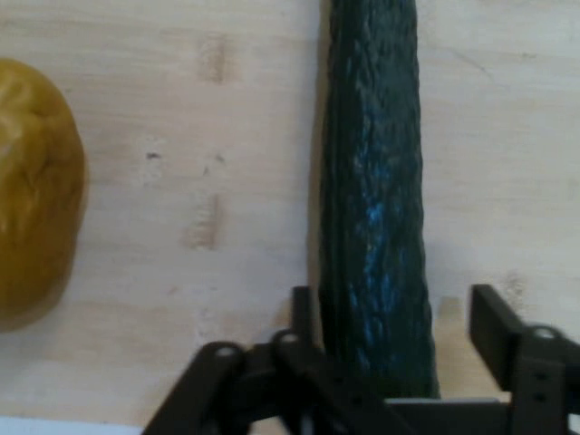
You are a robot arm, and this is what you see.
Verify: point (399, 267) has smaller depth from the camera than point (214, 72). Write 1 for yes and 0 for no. 1
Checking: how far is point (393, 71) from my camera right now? About 19.6 cm
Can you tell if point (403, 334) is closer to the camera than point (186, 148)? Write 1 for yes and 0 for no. 1
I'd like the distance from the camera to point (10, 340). About 21.2 cm
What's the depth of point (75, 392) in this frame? About 20.8 cm
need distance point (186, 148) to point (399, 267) About 10.3 cm
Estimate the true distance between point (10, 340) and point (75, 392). About 3.3 cm
